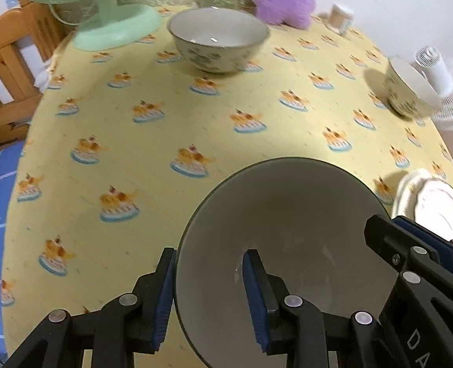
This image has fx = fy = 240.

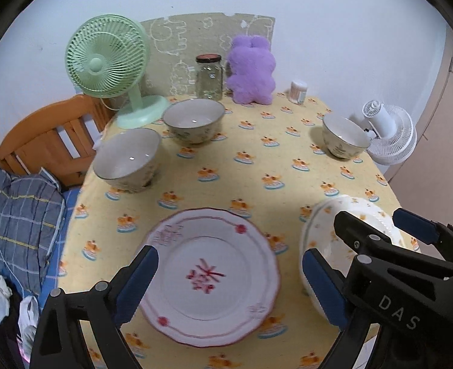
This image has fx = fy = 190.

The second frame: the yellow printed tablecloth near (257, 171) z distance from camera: 13.5 inches.
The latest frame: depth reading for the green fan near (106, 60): 9.9 inches.
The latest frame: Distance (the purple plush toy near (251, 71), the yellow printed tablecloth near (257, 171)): 12.2 inches.
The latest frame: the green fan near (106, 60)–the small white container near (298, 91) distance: 21.1 inches.
